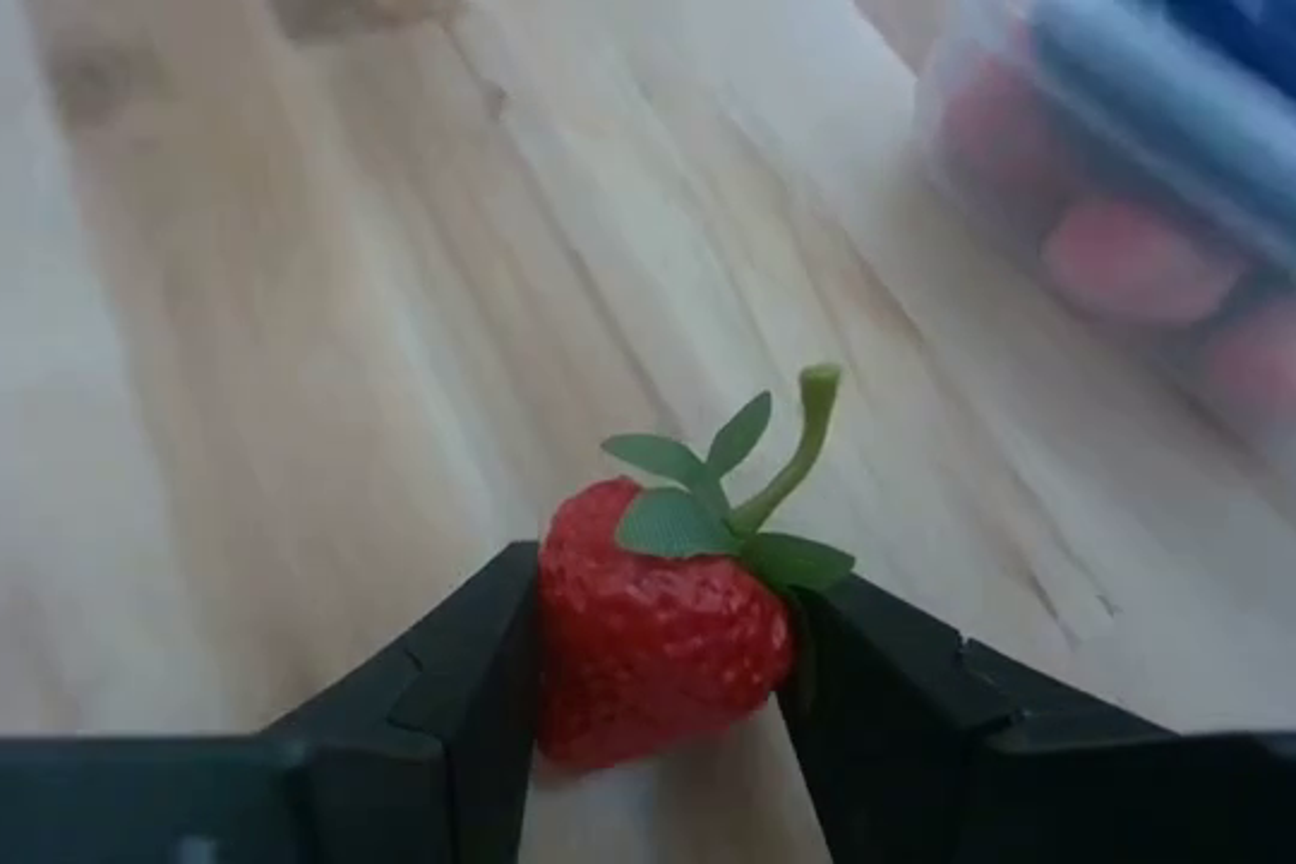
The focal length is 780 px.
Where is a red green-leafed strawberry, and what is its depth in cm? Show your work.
Position in the image: (668, 579)
Opposite edges: (541, 581), (849, 557)
Apparent size = sqrt((849 - 541)**2 + (581 - 557)**2) = 309 px
Actual size ~ 3.7 cm
Distance = focal length * actual size / apparent size = 780 * 3.7 / 309 = 9.3 cm
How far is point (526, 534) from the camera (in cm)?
12.1
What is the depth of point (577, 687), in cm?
9.0
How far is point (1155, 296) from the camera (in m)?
0.143
